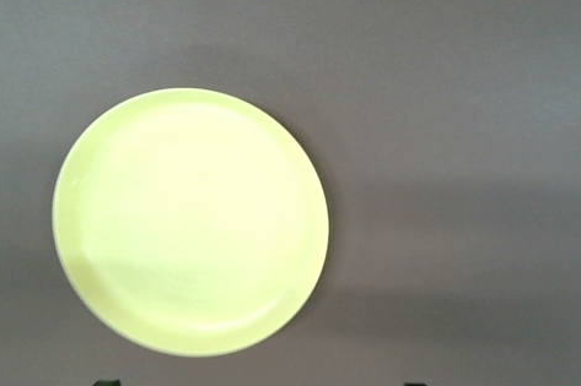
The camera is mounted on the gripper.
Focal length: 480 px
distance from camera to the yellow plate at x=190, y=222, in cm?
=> 33.2 cm
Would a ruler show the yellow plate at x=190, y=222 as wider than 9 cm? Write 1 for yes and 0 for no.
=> 1
